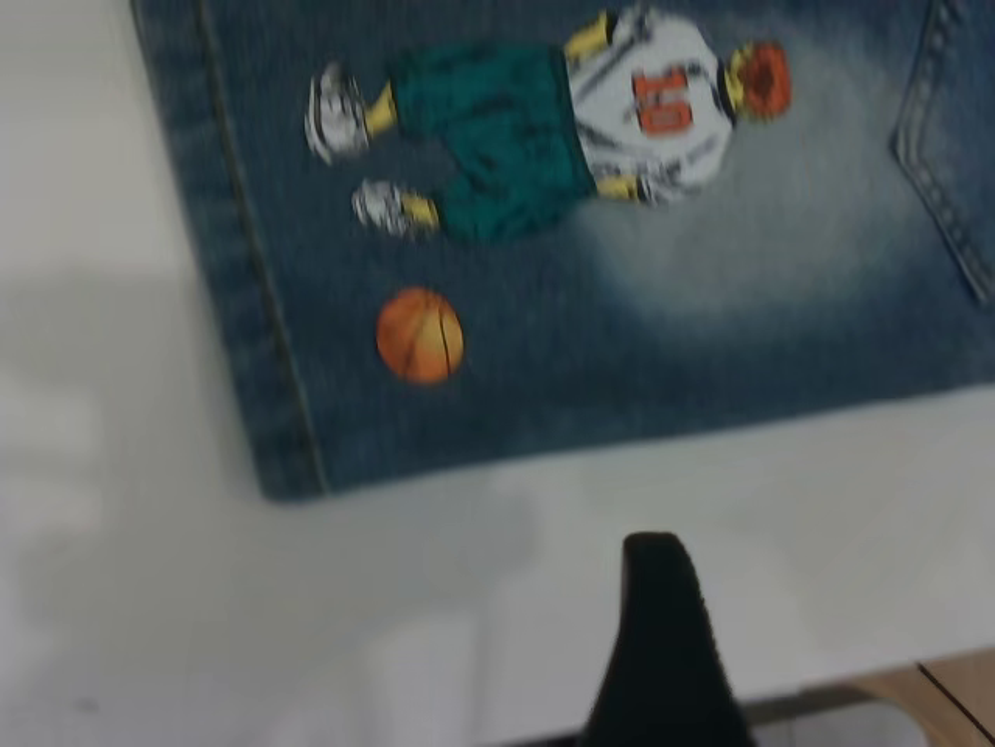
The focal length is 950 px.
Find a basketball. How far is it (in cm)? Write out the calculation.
Location: (420, 335)
Endpoints: (419, 288), (419, 383)
Apparent size = 383 − 288 = 95 px
Real size ≈ 2.7 cm
Depth = focal length × real size ÷ apparent size = 950 × 2.7 ÷ 95 = 27.0 cm
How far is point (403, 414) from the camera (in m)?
0.267
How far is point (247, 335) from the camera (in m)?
0.256
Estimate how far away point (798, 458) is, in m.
0.304
